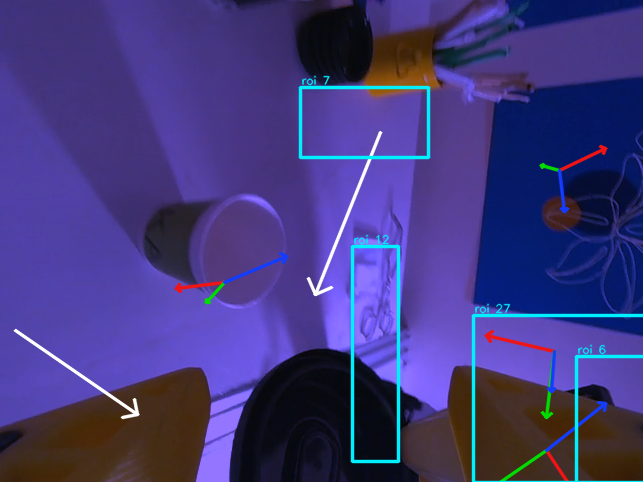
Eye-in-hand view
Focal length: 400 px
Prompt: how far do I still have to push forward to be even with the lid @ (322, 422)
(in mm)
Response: 53 mm

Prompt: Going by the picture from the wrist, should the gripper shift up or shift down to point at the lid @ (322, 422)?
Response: Down

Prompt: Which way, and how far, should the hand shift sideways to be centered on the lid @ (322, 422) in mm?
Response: Left: 2 mm

